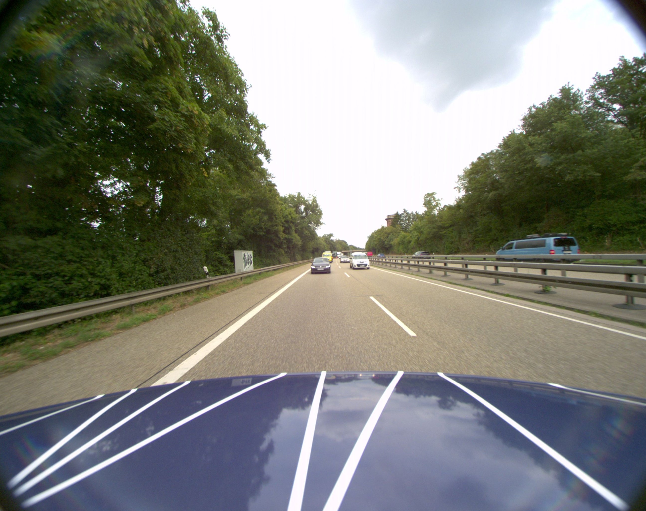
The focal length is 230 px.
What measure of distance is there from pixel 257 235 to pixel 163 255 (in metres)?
16.2

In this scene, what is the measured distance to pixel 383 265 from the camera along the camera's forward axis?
95.3 feet

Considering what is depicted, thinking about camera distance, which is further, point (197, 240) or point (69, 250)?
point (197, 240)

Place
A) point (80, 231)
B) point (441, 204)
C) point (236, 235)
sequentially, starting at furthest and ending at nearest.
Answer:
point (441, 204) > point (236, 235) > point (80, 231)

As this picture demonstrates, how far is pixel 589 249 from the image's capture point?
12868 millimetres

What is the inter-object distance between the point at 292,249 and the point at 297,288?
36.5 meters

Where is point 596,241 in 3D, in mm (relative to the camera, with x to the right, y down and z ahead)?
(16302, -1003, 13565)

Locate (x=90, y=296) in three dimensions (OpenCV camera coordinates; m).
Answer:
(-6.74, 1.09, 6.54)

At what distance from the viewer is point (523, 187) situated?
24632mm

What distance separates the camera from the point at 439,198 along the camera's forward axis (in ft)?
215

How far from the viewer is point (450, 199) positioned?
4257cm

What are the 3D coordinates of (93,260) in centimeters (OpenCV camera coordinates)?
(-694, 7, 683)

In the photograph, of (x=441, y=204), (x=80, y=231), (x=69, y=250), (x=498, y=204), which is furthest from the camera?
(x=441, y=204)

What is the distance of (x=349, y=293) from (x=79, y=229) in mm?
9355

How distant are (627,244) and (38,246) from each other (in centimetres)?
3530

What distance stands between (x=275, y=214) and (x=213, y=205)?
1314cm

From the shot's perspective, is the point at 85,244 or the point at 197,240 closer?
the point at 85,244

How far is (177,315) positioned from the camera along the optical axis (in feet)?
22.9

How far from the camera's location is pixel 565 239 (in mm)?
13802

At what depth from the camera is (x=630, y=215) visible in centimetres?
1910

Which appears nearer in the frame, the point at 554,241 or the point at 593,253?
the point at 593,253

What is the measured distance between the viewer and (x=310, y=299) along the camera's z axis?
28.6 feet

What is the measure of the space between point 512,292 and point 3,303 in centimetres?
1419
